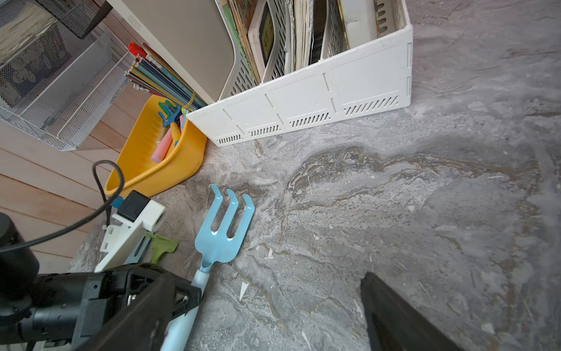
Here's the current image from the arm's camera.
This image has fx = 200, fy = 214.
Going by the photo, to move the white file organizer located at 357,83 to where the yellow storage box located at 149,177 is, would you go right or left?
Left
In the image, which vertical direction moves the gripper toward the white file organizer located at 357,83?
Up
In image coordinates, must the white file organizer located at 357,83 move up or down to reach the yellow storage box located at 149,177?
Down
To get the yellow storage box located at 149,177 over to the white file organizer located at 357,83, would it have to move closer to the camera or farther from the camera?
Closer
